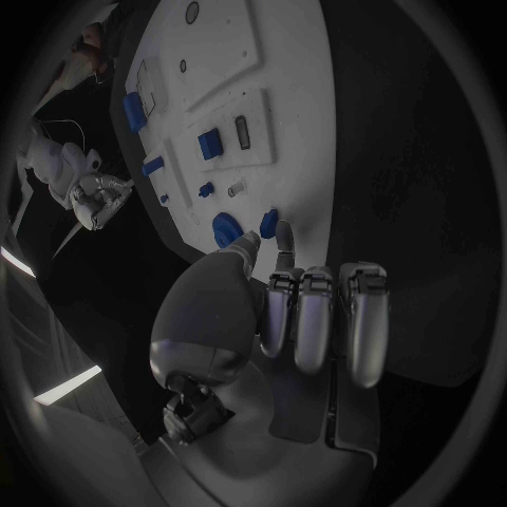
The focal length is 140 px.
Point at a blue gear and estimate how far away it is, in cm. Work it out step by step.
Location: (226, 229)
Endpoints: (215, 235), (236, 220)
Size in pixels = sqrt((236 - 215)^2 + (235 - 220)^2) = 26 px
Real size: about 3.8 cm
Depth = focal length * real size / size in pixels = 140 * 3.8 / 26 = 20.5 cm
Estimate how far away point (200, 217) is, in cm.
25.8
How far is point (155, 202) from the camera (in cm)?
39.8
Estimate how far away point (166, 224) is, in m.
0.44
